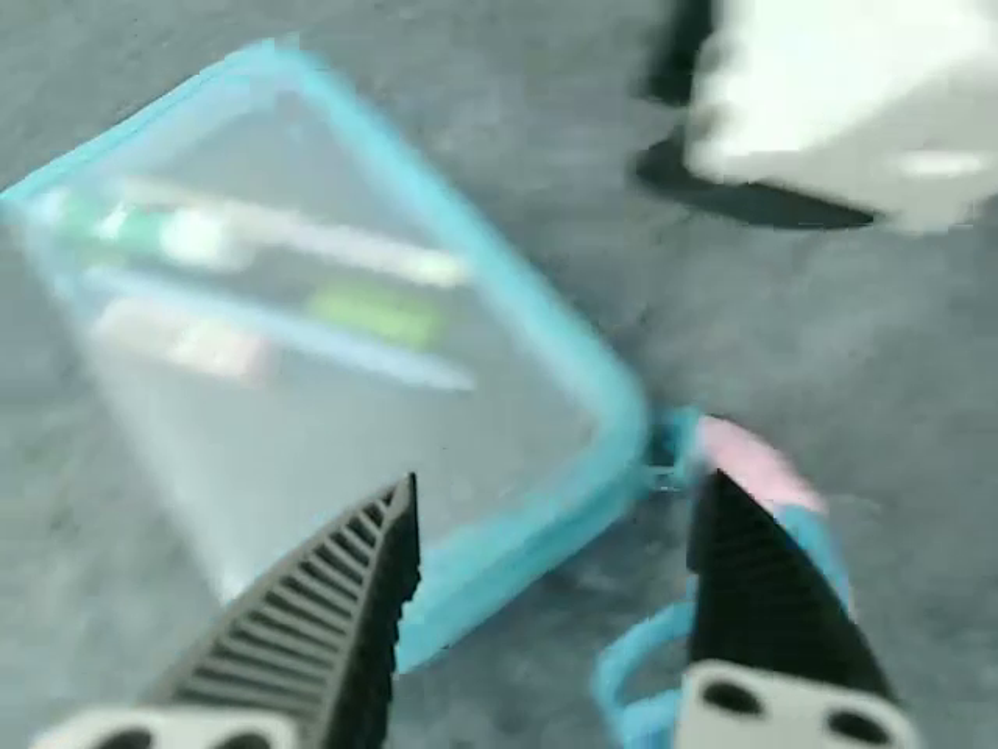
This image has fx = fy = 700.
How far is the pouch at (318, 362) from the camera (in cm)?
22.5
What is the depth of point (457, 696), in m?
0.182
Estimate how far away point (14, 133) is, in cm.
30.1
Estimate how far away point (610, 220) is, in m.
0.218
